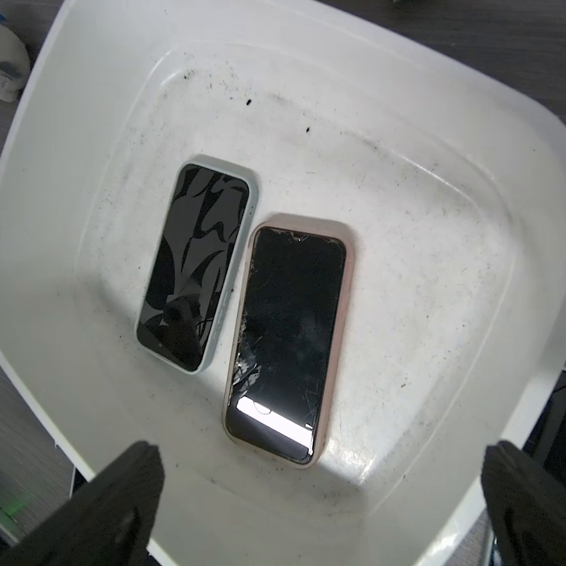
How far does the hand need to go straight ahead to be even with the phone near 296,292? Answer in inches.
Approx. 5.7 inches.
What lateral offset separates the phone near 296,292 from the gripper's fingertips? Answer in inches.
1.1 inches left.
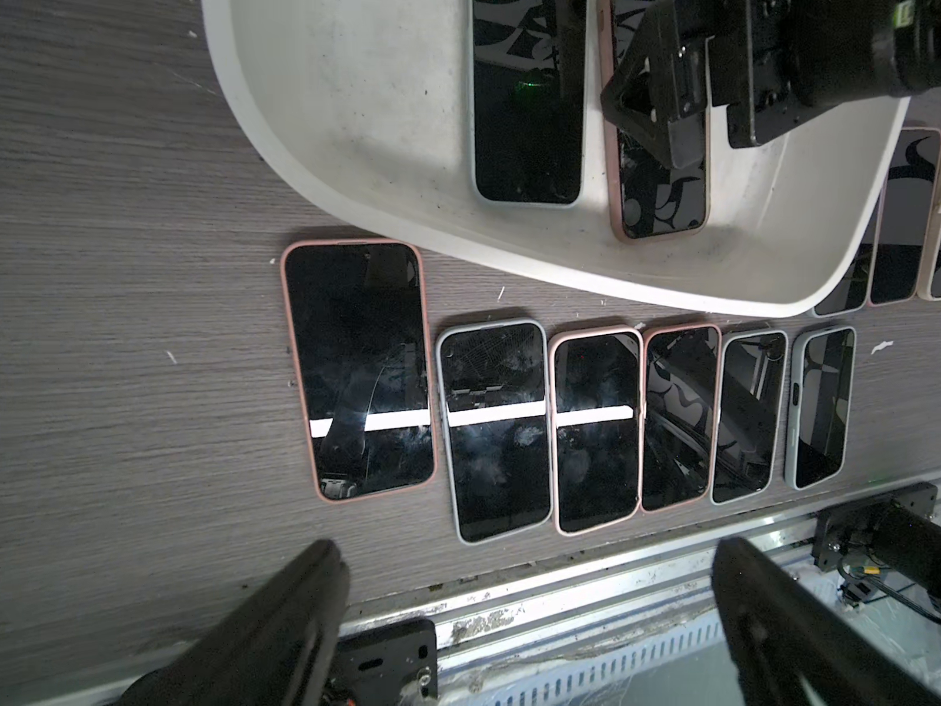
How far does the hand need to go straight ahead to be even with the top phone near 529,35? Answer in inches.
Approx. 8.6 inches.
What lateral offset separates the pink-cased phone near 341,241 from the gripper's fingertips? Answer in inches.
3.9 inches left.
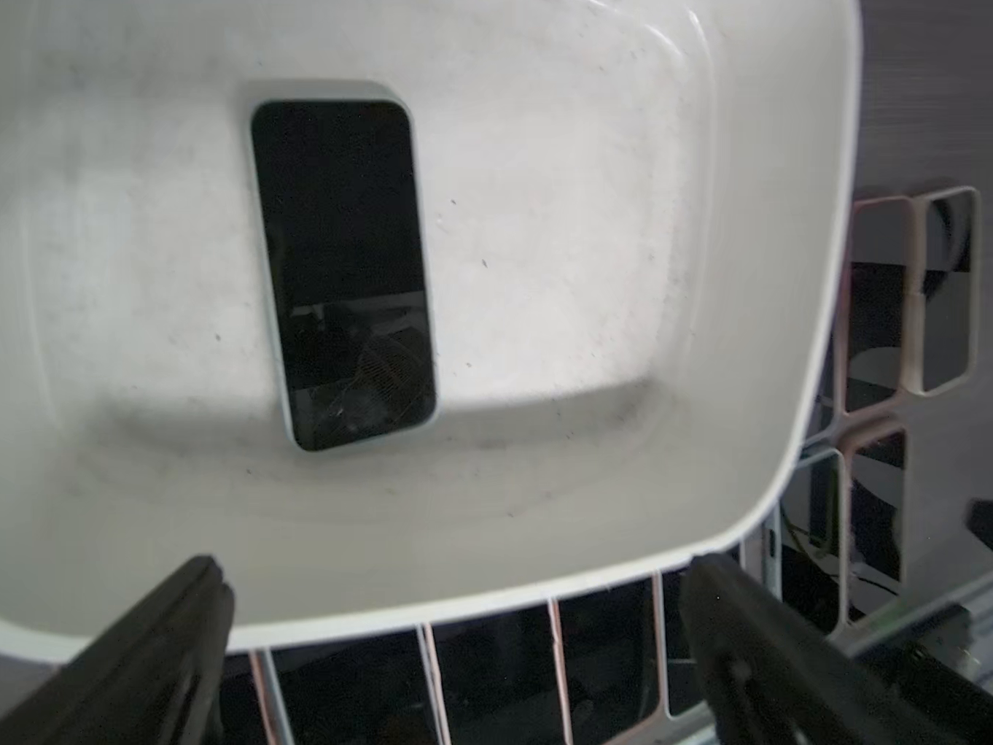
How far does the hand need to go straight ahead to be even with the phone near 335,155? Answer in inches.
Approx. 6.2 inches.
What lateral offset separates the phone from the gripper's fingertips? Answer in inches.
1.8 inches left.
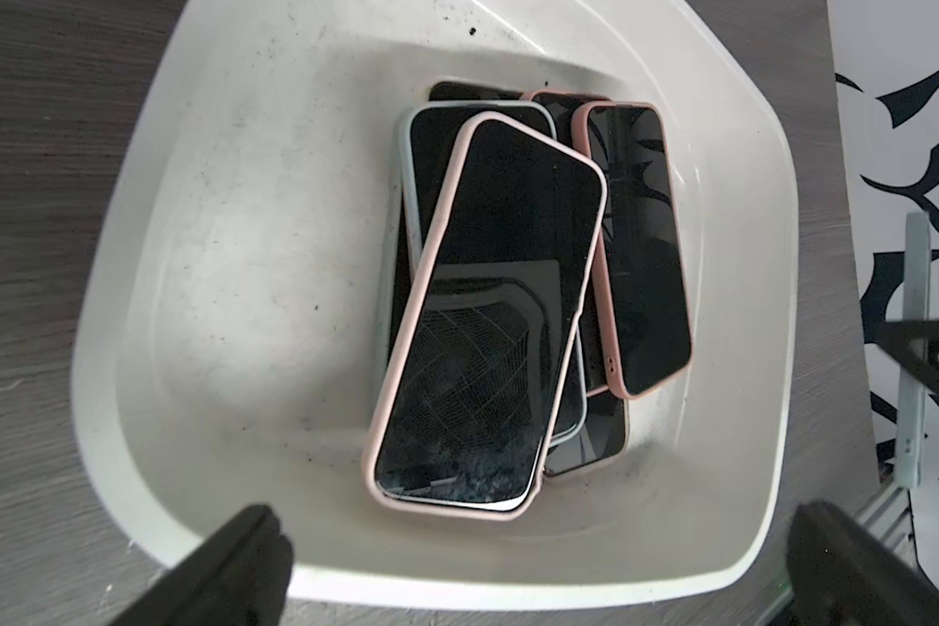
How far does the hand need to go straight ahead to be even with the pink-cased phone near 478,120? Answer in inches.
Approx. 6.1 inches.
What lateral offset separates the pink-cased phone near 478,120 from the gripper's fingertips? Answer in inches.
0.7 inches left.
